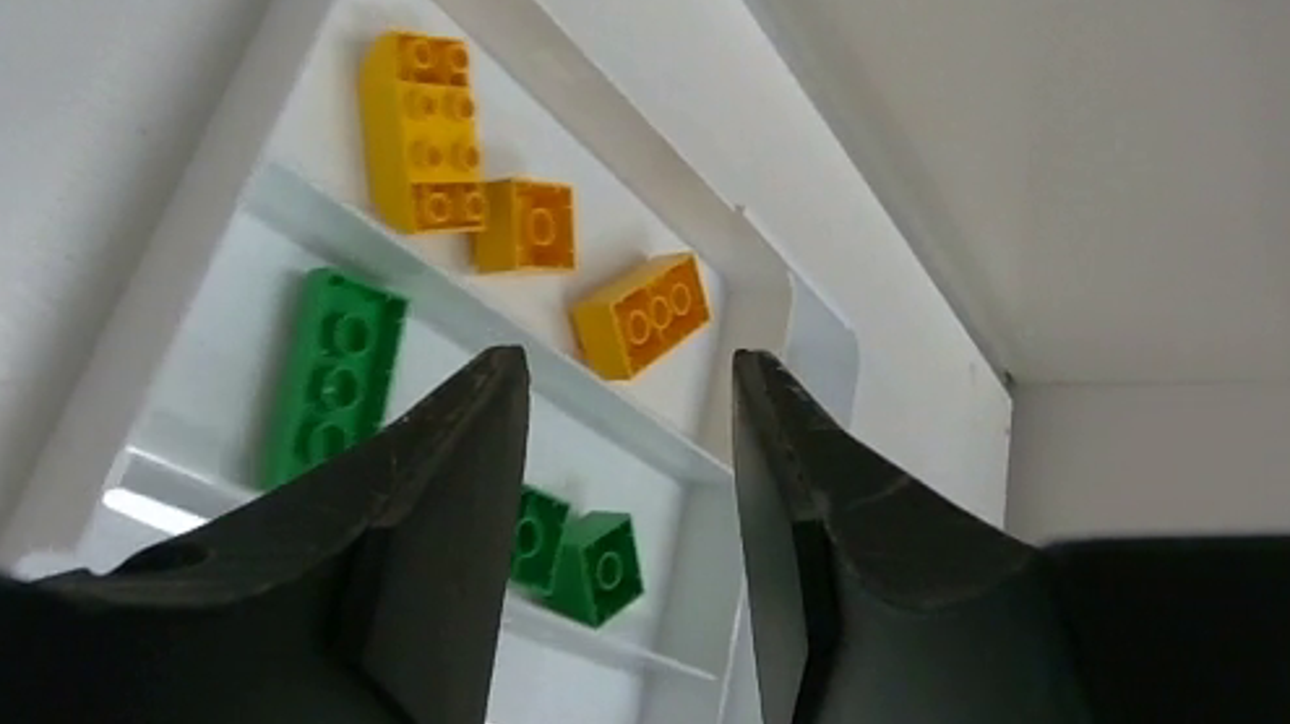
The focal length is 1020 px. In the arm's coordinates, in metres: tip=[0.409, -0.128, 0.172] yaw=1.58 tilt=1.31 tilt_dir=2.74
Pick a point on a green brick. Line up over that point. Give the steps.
Green brick: at (345, 342)
Going straight down, the gripper lands at: (141, 407)
Offset right in the picture ≈ 0.069 m
Offset up in the picture ≈ 0.022 m
Picture right, in the arm's axes = (cos(yaw), sin(yaw)) = (cos(1.58), sin(1.58)) = (-0.009, 1.000)
Picture up, in the arm's axes = (-sin(yaw), cos(yaw)) = (-1.000, -0.009)
Move = offset right · picture right + offset up · picture up = 0.069 · (-0.009, 1.000) + 0.022 · (-1.000, -0.009) = (-0.023, 0.069) m
Target = tip + move = (0.409, -0.128) + (-0.023, 0.069) = (0.386, -0.059) m
Length of the move = √((-0.023)² + 0.069²) = 0.073 m
Lined up already (within 0.02 m)? 0.073 ≥ 0.02, so no
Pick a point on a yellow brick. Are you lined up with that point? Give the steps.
Yellow brick: at (645, 311)
Going straight down, the gripper lands at: (141, 407)
Offset right in the picture ≈ 0.199 m
Offset up in the picture ≈ 0.046 m
Picture right, in the arm's axes = (cos(yaw), sin(yaw)) = (cos(1.58), sin(1.58)) = (-0.009, 1.000)
Picture up, in the arm's axes = (-sin(yaw), cos(yaw)) = (-1.000, -0.009)
Move = offset right · picture right + offset up · picture up = 0.199 · (-0.009, 1.000) + 0.046 · (-1.000, -0.009) = (-0.048, 0.199) m
Target = tip + move = (0.409, -0.128) + (-0.048, 0.199) = (0.361, 0.071) m
Length of the move = √((-0.048)² + 0.199²) = 0.205 m
Lined up (within 0.02 m)? 0.205 ≥ 0.02, so no
